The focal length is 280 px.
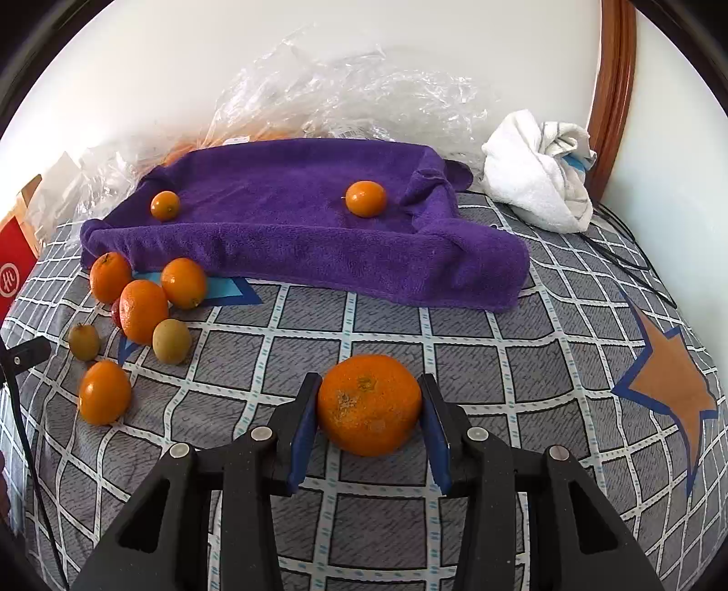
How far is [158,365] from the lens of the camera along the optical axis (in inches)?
5.06

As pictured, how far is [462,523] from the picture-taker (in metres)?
0.09

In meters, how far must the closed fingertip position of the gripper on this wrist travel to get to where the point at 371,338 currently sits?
0.03

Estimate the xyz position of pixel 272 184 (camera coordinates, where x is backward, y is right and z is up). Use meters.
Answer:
(-0.267, -0.104, 0.135)

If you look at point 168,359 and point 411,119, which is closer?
point 168,359

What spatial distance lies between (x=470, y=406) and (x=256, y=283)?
0.481 ft

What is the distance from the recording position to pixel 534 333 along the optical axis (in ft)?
0.49

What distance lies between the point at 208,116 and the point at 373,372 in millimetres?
539

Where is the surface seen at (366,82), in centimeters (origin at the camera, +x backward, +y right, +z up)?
(-31.3, -0.5, 33.5)

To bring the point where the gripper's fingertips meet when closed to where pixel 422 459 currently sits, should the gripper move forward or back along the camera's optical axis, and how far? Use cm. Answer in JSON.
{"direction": "back", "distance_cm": 2.2}

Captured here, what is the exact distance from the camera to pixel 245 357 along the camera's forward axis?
5.41 inches

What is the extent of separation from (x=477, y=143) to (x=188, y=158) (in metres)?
0.41

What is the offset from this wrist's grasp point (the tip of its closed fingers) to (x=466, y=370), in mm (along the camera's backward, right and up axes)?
(-5, 48, 5)

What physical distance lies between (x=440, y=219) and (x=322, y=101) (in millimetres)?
335

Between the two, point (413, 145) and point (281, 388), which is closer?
point (281, 388)

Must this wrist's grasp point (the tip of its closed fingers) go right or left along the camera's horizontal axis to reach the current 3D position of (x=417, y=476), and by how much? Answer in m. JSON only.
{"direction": "right", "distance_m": 0.019}

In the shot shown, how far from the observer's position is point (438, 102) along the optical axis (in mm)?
302

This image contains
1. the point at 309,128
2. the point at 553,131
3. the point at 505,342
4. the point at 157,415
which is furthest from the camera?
the point at 309,128

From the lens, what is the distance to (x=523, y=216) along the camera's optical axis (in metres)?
0.24

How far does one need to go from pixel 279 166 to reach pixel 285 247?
0.681ft

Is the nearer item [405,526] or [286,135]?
[405,526]

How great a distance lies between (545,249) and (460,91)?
0.798 ft

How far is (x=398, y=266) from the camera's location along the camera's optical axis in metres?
0.15

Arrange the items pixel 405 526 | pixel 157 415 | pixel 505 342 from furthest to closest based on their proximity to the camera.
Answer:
pixel 505 342, pixel 157 415, pixel 405 526

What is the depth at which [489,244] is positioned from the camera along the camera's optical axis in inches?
5.73

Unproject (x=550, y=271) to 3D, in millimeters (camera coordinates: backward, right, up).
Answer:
(-193, 147, 31)

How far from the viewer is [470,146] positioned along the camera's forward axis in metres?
0.34
